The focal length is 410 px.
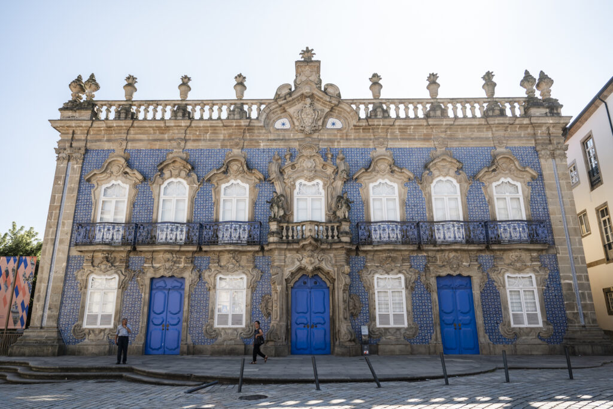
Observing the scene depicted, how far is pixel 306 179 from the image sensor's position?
14.1 m

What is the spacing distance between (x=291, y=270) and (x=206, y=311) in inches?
119

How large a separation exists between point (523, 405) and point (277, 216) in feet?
28.5

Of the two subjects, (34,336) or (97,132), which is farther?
(97,132)

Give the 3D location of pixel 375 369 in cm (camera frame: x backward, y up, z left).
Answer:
(-933, -376, -157)

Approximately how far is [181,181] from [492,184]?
10.7 m

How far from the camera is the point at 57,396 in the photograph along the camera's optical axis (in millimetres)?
7320

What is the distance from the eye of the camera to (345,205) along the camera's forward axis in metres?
13.3

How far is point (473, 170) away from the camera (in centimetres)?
1427

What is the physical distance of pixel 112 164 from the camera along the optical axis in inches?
567

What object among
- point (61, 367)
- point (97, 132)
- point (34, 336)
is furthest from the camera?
point (97, 132)

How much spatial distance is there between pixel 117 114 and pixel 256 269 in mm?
7762

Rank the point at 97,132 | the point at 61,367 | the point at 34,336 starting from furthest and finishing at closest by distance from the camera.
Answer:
the point at 97,132 → the point at 34,336 → the point at 61,367

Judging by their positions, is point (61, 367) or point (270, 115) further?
point (270, 115)

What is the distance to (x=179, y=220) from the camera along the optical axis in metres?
13.9

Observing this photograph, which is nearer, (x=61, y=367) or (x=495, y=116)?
(x=61, y=367)

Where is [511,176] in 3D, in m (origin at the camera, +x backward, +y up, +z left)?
(-14.10, 0.97, -7.05)

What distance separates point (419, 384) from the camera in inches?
307

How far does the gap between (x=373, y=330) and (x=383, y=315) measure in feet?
1.87

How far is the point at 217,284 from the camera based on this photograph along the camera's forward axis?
13203mm

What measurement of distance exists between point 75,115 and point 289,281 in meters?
9.80

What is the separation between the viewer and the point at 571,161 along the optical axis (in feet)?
60.3

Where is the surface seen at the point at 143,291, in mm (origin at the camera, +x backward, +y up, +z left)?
(-13133, -2800, 5227)
